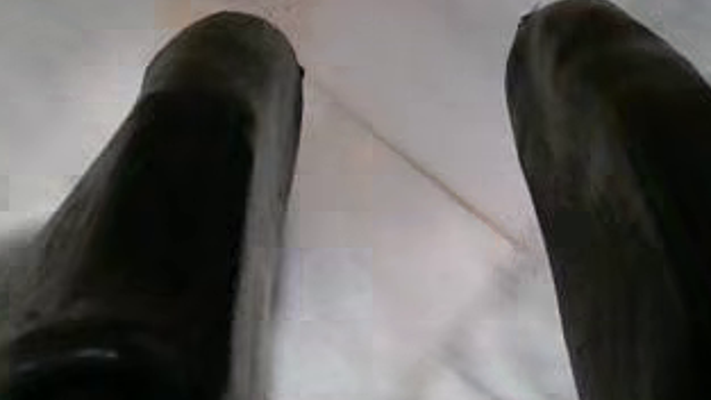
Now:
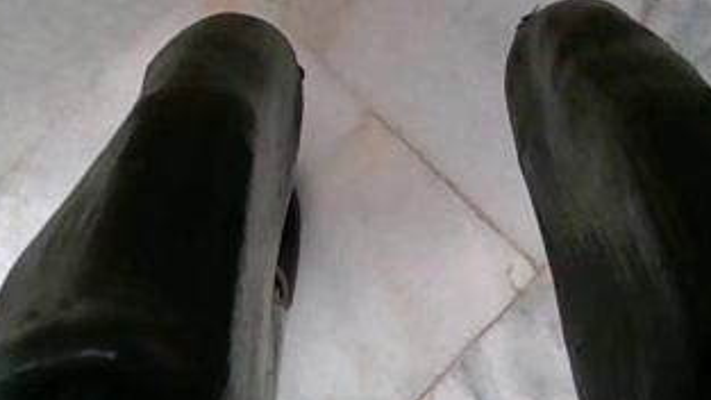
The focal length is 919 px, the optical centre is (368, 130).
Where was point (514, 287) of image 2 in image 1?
[500, 271]
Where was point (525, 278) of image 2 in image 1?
[510, 261]
